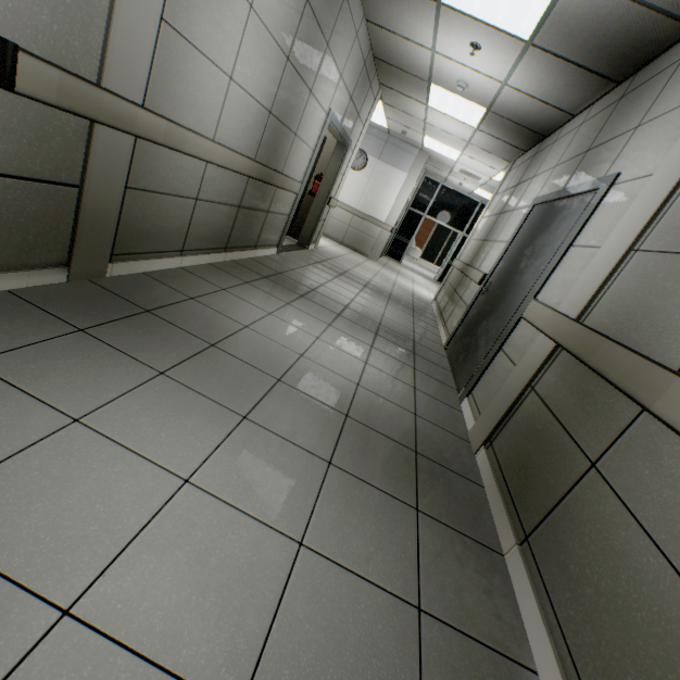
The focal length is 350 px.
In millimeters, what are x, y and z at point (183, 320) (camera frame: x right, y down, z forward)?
(-1096, -133, 2417)

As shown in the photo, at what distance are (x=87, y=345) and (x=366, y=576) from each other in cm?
170

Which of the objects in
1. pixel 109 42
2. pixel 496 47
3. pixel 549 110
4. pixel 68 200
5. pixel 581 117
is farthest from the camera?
pixel 549 110

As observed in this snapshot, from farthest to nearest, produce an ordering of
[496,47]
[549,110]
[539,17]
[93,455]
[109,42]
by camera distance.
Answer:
1. [549,110]
2. [496,47]
3. [539,17]
4. [109,42]
5. [93,455]

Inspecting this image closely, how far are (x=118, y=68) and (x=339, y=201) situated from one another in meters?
9.13

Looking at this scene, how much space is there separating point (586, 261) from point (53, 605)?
10.3 ft

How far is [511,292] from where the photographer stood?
3500 mm

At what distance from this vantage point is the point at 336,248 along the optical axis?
9.62 metres

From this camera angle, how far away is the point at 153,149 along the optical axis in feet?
7.77

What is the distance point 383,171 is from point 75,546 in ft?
35.4

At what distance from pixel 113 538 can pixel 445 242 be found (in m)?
27.1

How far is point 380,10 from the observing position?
13.6ft

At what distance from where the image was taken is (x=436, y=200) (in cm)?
1303

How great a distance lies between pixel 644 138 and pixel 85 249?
3.92m

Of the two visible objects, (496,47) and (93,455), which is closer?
(93,455)

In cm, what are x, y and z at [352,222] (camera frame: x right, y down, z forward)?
(37, -362, 1065)

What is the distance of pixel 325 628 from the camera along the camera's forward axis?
3.62 ft

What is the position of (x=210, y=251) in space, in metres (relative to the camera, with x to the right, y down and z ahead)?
(-1.39, -0.95, 3.71)

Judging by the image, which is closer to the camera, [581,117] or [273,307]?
[273,307]

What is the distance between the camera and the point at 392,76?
5837 mm

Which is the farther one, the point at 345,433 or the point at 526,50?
the point at 526,50

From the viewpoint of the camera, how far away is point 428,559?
1.52m

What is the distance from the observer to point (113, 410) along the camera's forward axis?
1.49m
